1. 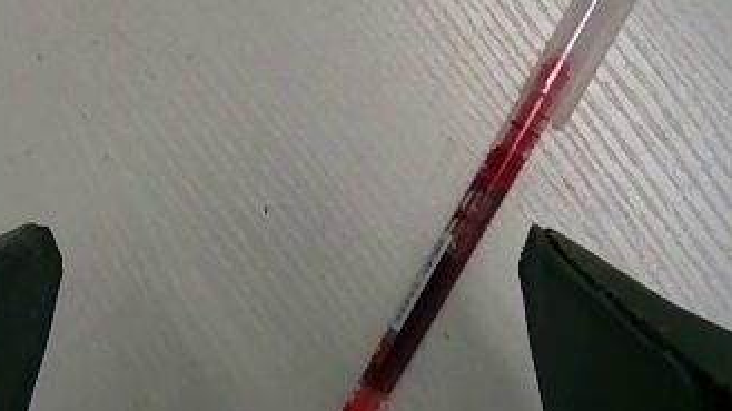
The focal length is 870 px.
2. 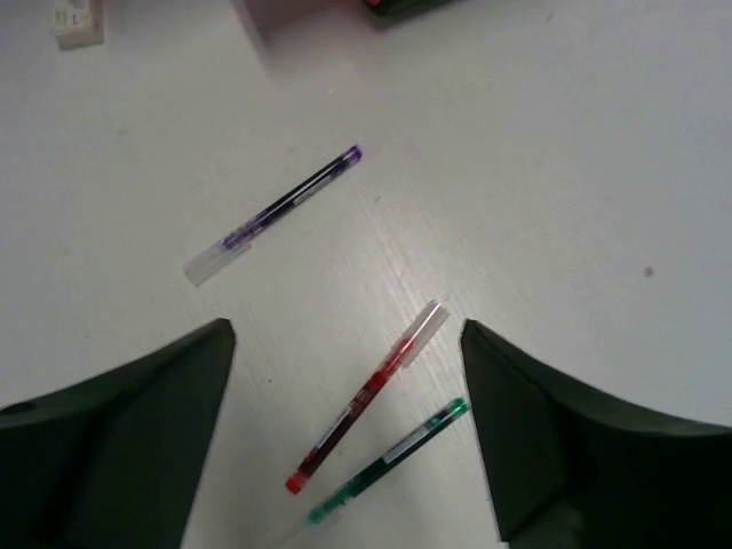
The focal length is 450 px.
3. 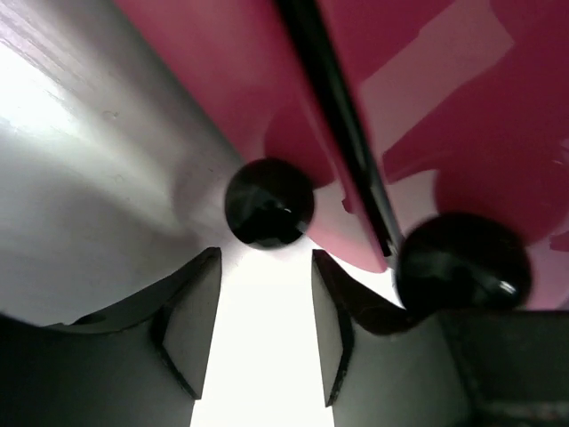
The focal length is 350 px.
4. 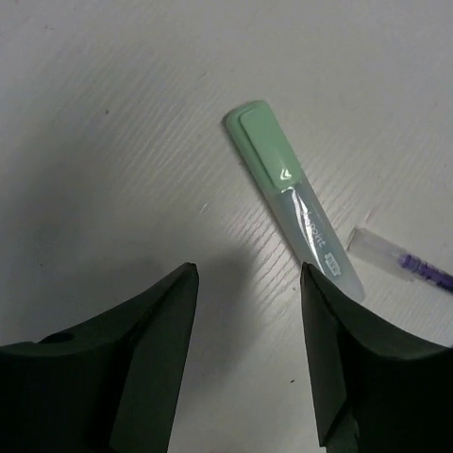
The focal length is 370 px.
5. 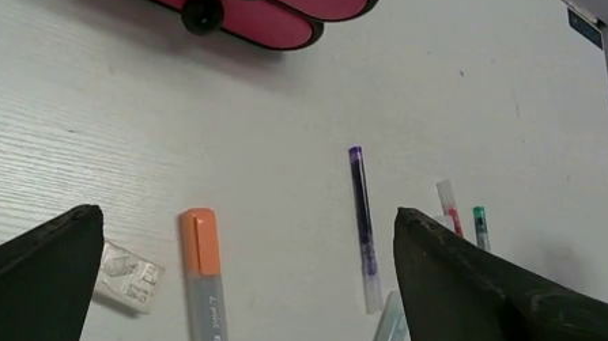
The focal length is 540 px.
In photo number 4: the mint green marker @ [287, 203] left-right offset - right 18 mm
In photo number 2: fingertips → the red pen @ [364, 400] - 132 mm
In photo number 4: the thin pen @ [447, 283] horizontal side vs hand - right
